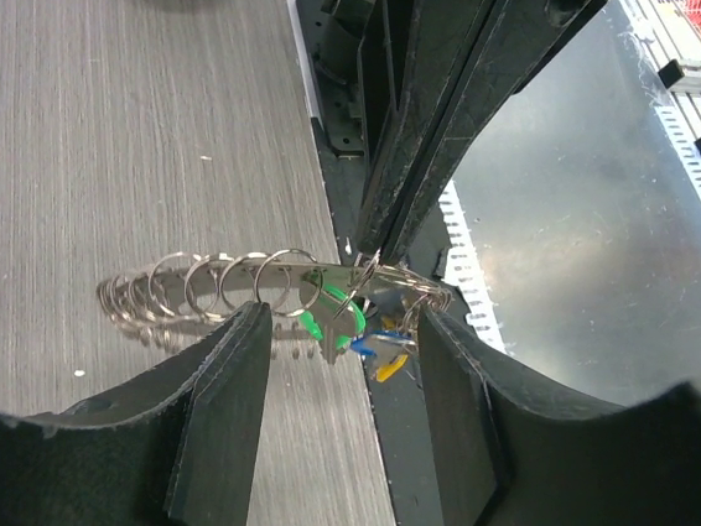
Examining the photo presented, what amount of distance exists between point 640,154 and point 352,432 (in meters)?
0.480

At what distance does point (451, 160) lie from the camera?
12.6 cm

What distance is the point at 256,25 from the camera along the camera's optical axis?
0.467 meters

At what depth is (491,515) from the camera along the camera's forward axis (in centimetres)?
7.7

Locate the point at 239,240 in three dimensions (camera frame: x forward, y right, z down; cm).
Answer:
(37.8, -8.6, -1.7)

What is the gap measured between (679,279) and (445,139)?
0.505 meters

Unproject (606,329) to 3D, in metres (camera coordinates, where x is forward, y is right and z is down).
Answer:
(0.451, 0.239, 0.062)

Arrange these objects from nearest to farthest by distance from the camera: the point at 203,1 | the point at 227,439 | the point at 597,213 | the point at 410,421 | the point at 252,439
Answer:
the point at 227,439 → the point at 252,439 → the point at 410,421 → the point at 203,1 → the point at 597,213

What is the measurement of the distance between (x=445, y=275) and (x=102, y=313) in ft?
0.872

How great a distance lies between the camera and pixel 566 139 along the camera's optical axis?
1.763ft

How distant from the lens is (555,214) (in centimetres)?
48.7

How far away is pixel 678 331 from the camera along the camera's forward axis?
1.570 ft

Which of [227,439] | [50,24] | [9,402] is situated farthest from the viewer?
[50,24]

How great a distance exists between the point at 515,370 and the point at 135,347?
0.295 metres

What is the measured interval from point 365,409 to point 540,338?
6.86 inches

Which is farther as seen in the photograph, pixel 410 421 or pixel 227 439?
pixel 410 421

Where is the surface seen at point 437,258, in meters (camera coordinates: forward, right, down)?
(0.424, 0.076, -0.004)

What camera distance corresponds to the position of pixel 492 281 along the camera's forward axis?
43.2 cm

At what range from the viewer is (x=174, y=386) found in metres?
0.083

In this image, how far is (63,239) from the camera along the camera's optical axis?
1.110 feet

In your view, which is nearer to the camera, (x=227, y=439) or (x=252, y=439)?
(x=227, y=439)

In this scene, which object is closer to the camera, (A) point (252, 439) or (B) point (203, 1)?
(A) point (252, 439)

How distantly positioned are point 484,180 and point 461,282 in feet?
0.391
